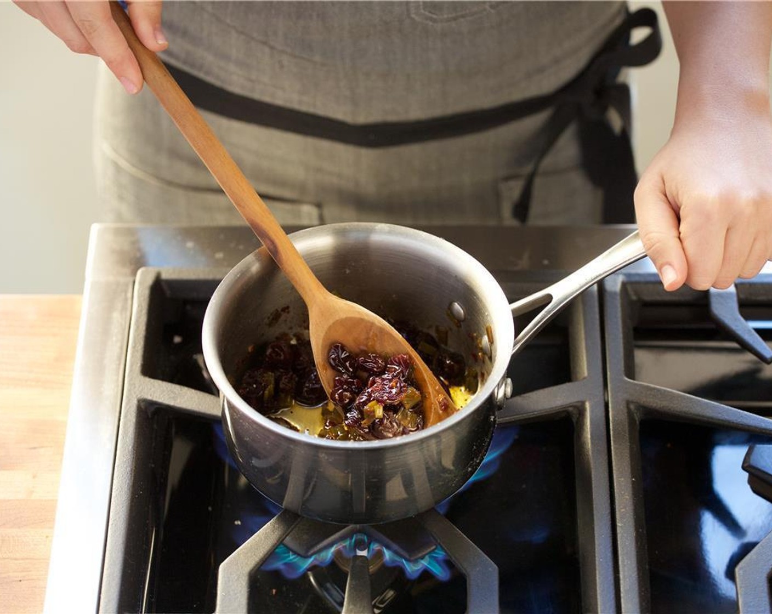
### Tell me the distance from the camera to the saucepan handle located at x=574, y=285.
0.738 m

